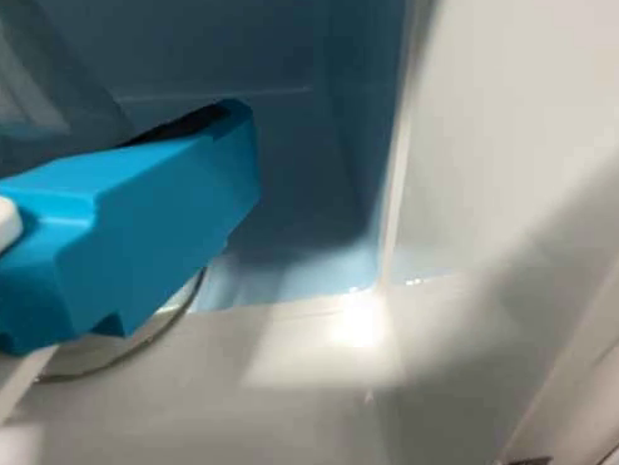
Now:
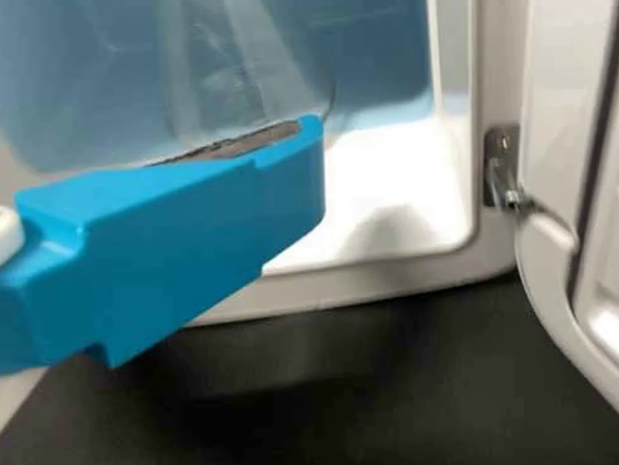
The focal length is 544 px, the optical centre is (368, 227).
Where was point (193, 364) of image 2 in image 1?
out of view
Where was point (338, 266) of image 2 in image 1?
out of view
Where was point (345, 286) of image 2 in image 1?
out of view
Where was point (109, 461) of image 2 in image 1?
out of view
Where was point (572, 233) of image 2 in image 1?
out of view
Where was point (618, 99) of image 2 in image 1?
out of view
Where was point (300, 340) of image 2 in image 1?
out of view
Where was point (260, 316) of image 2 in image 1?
out of view
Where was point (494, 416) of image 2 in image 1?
out of view
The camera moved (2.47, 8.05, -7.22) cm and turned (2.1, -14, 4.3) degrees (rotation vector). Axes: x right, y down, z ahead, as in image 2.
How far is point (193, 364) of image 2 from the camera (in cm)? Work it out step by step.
In image 1: out of view, so can't triangulate
Estimated depth ≈ 23.0 cm
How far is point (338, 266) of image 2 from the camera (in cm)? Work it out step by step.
In image 1: out of view, so can't triangulate
Estimated depth ≈ 21.6 cm
